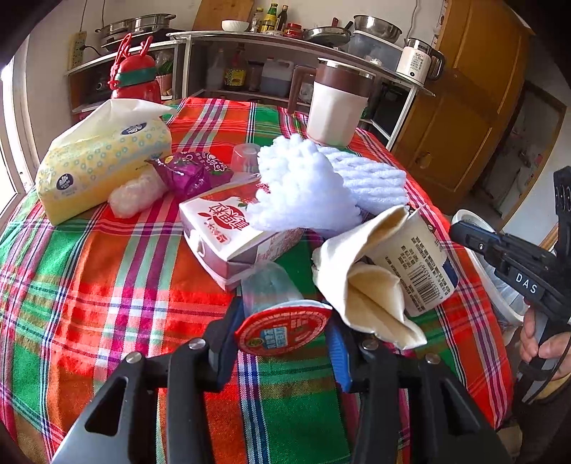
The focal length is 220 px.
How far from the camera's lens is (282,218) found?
0.273ft

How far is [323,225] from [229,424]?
10.5cm

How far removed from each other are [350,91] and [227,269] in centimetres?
28.1

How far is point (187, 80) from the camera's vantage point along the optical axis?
0.67 m

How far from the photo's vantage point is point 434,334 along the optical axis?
0.13 metres

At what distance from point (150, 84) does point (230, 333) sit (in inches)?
12.30

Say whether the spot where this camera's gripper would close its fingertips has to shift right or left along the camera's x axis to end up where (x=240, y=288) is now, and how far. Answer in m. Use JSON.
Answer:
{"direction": "left", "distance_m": 0.026}

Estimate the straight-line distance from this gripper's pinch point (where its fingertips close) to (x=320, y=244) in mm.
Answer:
60

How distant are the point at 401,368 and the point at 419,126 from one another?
52.19 inches

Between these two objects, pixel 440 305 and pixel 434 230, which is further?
pixel 434 230

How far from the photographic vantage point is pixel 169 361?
6.3cm

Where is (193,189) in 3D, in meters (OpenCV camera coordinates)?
(-0.063, -0.040, 0.144)

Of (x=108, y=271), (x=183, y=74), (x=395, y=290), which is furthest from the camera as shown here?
(x=183, y=74)

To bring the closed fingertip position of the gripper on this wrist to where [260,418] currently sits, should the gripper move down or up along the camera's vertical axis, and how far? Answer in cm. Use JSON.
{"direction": "down", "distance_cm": 5.0}

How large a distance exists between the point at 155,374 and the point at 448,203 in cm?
182.0

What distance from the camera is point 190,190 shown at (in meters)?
0.14

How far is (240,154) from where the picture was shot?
157 millimetres

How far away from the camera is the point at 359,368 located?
0.214ft

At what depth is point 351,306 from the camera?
7.3 centimetres

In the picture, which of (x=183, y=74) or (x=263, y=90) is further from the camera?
(x=263, y=90)

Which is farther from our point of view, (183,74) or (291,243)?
(183,74)

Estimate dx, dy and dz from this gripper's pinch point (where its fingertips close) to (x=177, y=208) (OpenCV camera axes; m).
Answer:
(-0.085, -0.065, 0.031)

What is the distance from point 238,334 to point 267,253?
56 millimetres

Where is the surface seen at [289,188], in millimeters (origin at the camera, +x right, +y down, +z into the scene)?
(3, -21, 79)

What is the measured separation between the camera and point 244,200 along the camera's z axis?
0.440 ft

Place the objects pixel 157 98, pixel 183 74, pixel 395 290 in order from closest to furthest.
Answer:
pixel 395 290 < pixel 157 98 < pixel 183 74

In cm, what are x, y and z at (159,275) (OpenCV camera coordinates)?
(-7.8, 1.9, 12.3)
